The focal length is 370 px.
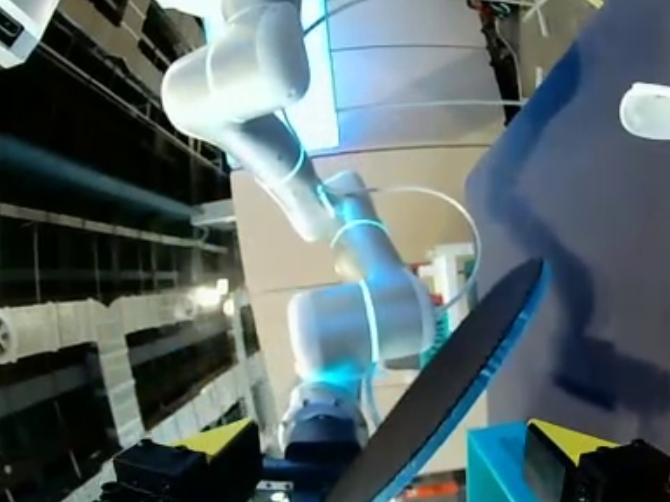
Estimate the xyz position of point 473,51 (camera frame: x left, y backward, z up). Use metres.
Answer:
(-0.911, -2.205, 1.445)

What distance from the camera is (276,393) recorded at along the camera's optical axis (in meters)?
2.491

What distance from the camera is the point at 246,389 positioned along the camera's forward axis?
6908 mm

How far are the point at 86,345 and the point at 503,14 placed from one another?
5.519 m

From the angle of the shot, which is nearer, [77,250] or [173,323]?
[77,250]

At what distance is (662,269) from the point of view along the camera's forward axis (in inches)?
10.76

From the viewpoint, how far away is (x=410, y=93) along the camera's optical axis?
2210mm

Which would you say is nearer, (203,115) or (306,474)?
(306,474)

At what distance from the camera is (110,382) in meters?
4.052

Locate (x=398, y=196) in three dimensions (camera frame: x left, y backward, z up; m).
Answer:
(-0.379, -2.201, 0.336)

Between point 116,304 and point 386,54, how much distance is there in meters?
4.432

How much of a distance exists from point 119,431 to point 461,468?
14.210ft

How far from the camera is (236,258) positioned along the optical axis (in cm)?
703.1

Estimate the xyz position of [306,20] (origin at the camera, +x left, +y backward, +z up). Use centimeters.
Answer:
(19.2, -163.2, 118.9)

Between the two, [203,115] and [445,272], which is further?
[445,272]

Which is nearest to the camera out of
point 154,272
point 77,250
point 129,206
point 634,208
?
point 634,208

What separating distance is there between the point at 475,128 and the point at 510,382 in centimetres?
185.8

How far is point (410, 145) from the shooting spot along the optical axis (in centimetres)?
218.3

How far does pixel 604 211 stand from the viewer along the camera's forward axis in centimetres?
38.0

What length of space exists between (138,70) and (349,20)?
407.6 centimetres

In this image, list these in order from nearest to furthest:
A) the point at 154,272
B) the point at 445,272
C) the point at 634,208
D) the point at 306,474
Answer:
the point at 306,474
the point at 634,208
the point at 445,272
the point at 154,272

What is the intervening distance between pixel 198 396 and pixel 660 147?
6761mm

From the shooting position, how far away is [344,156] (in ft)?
7.170
